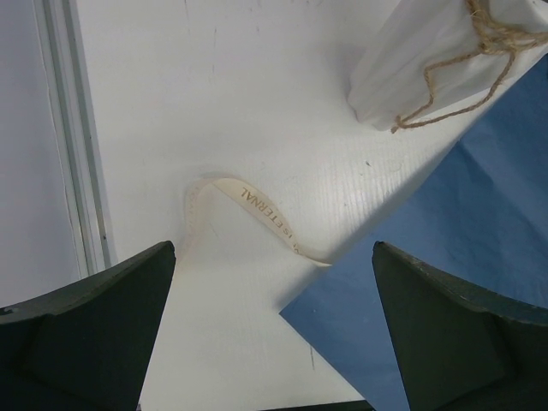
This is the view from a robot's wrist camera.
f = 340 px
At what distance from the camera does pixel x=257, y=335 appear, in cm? 38.4 centimetres.
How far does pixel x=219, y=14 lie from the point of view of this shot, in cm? 35.4 centimetres.
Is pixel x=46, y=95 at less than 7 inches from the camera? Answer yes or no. No.
